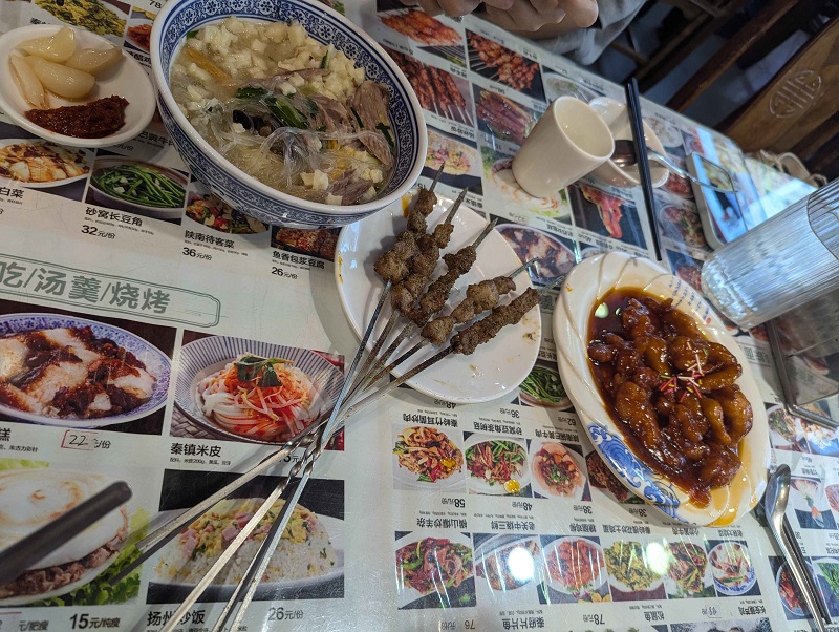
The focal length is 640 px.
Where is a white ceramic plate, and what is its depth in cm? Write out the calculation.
Location: (600, 416)
Opposite edges: (579, 265), (730, 523)
Apparent size = sqrt((730 - 579)^2 + (523 - 265)^2) = 299 px
Physical size ≈ 24.5 cm
Distance = focal length * physical size / apparent size = 640 * 24.5 / 299 = 52.4 cm
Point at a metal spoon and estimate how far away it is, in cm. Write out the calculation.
Location: (791, 546)
Opposite edges: (772, 472), (820, 630)
Apparent size = sqrt((820 - 772)^2 + (630 - 472)^2) = 165 px
Physical size ≈ 14.0 cm
Distance = focal length * physical size / apparent size = 640 * 14.0 / 165 = 54.3 cm
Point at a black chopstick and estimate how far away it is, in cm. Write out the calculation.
Location: (643, 159)
Opposite edges: (628, 81), (658, 259)
Apparent size = sqrt((658 - 628)^2 + (259 - 81)^2) = 181 px
Physical size ≈ 18.4 cm
Distance = focal length * physical size / apparent size = 640 * 18.4 / 181 = 65.1 cm
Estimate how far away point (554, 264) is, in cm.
58.4
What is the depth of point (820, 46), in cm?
85.7
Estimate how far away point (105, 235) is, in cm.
40.1
